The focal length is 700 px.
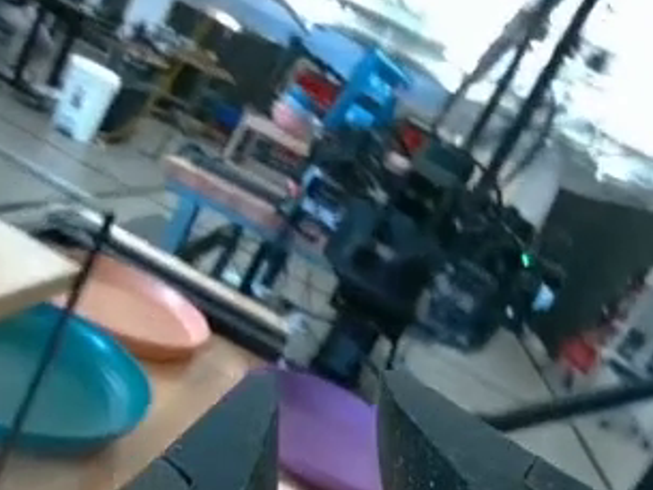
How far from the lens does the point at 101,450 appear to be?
0.456m

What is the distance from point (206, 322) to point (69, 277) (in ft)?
1.393

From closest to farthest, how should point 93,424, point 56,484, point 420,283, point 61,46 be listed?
point 56,484 < point 93,424 < point 420,283 < point 61,46

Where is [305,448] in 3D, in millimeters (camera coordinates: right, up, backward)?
(-20, -183, -616)

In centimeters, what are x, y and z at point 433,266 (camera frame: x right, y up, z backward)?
(9.1, -1.9, -60.6)

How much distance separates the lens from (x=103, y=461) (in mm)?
450

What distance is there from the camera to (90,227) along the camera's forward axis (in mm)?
850

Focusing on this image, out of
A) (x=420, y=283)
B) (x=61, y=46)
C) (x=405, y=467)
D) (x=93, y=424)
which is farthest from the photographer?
(x=61, y=46)

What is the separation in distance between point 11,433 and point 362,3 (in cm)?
511.8

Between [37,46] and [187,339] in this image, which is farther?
[37,46]

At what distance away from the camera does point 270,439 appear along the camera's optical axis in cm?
8.0

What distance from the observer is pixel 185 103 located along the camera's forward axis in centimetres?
526.1

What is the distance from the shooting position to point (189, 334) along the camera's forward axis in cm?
71.7

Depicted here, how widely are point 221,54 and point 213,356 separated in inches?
186.55

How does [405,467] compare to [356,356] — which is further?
[356,356]

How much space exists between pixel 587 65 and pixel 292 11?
2056 mm

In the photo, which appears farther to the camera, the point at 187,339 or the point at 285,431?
the point at 187,339

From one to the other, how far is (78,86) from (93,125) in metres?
0.312

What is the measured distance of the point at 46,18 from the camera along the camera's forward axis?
5242 mm

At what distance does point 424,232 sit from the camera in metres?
0.617

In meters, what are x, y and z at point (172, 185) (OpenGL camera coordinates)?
(-0.440, 0.169, -1.950)

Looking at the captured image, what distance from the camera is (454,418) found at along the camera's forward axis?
0.287 ft
